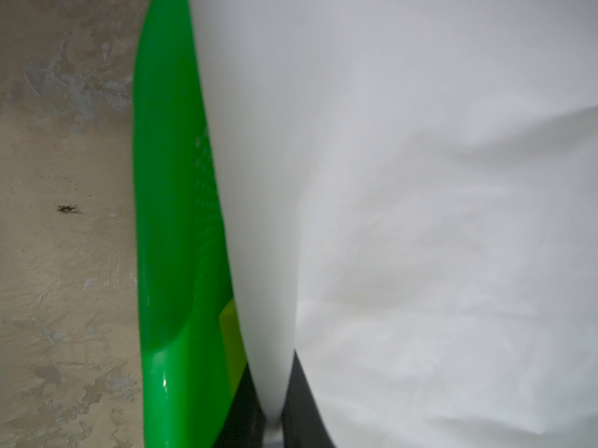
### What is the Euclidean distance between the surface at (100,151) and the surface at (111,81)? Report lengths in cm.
approx 4.0 centimetres

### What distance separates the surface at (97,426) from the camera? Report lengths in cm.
Roughly 20.3 centimetres from the viewpoint.

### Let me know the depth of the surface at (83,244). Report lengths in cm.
It's roughly 16.0 centimetres from the lens.

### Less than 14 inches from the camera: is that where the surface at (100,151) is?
Yes.

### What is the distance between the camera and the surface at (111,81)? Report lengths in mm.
Depth: 139 millimetres.

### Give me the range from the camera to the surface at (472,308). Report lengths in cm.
Maybe 16.9 centimetres.

